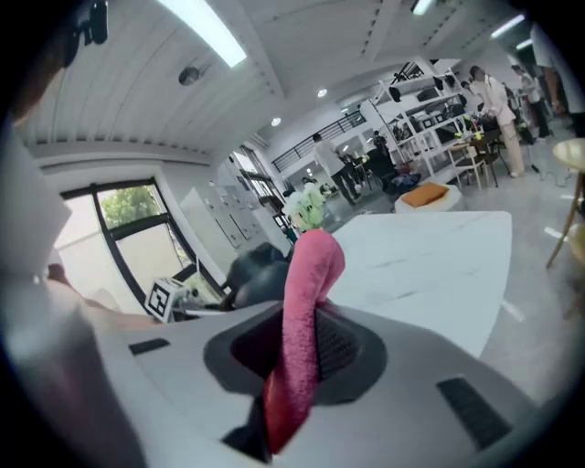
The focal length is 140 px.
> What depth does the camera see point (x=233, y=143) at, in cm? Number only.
228.4
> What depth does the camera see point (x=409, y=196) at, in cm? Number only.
152.1
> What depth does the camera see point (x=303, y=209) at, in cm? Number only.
51.2
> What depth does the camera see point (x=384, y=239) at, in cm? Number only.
43.2
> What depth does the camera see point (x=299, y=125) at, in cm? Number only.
409.2
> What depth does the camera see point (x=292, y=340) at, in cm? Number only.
7.5
